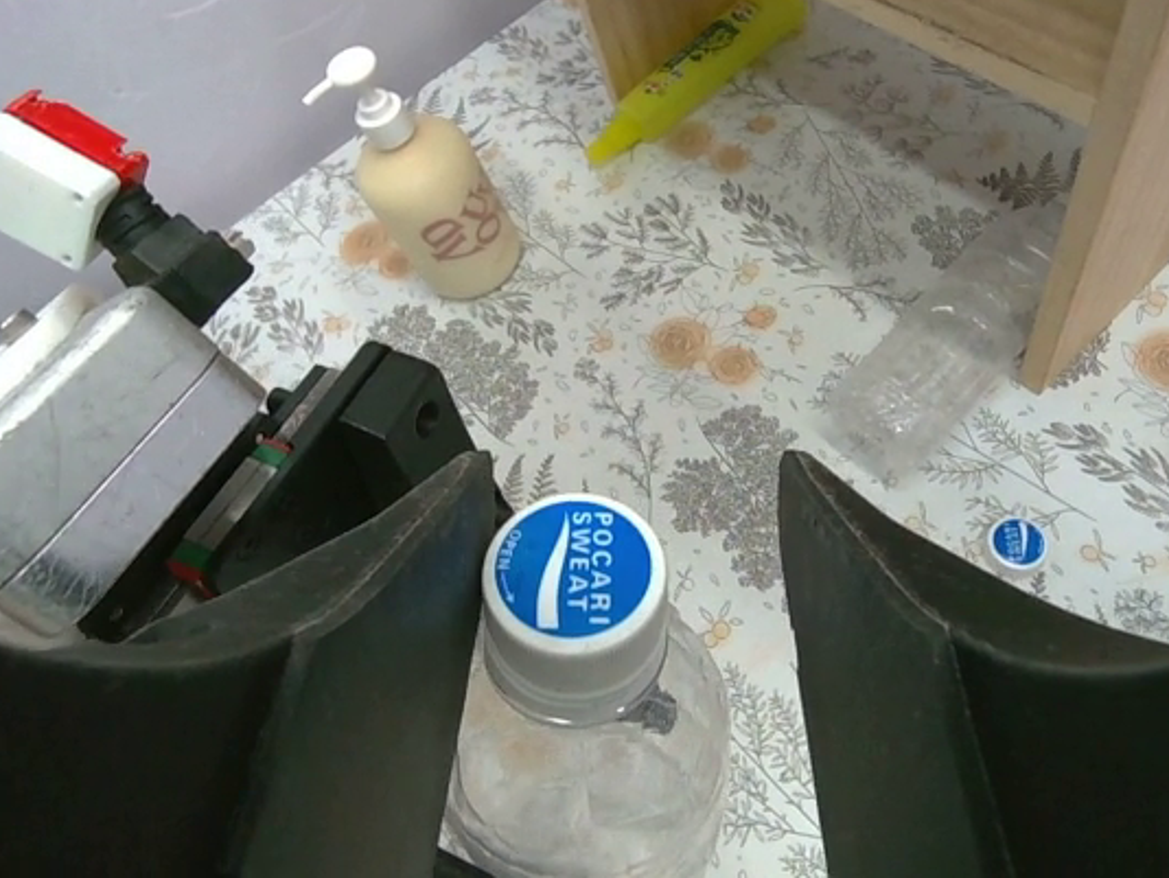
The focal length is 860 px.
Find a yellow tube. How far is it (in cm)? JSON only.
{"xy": [769, 14], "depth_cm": 66.1}
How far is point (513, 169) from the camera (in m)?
0.684
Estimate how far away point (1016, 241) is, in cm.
53.2
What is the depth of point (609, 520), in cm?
13.8
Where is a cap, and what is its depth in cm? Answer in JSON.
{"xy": [576, 565], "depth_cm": 13.2}
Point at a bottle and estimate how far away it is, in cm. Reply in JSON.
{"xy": [425, 187], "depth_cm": 53.2}
